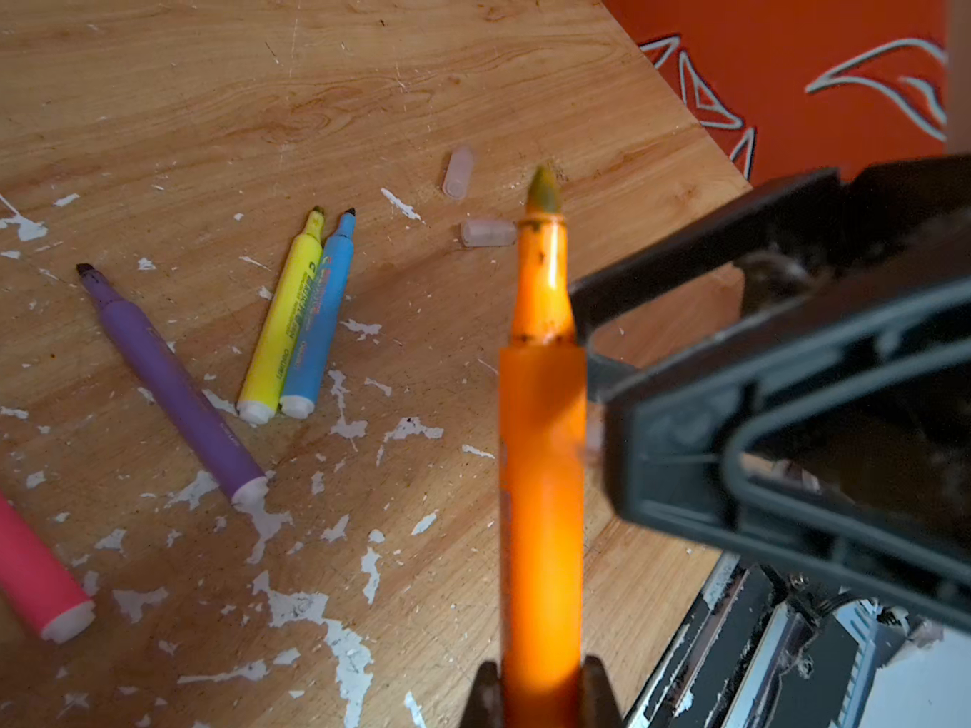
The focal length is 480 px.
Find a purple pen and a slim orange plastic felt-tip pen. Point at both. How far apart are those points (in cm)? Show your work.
Purple pen: pixel (156, 364), depth ≈ 20.3 cm
Slim orange plastic felt-tip pen: pixel (545, 358), depth ≈ 7.5 cm
Difference across the image ≈ 16.2 cm
Depth difference = 20.3 - 7.5 = 12.8 cm
Total distance = √(difference across the image² + depth difference²) = √(16.2² + 12.8²) = 20.6 cm
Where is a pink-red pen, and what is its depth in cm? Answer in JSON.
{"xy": [46, 596], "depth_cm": 16.4}
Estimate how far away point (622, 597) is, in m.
0.27
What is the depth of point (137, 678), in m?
0.18
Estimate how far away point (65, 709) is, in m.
0.17
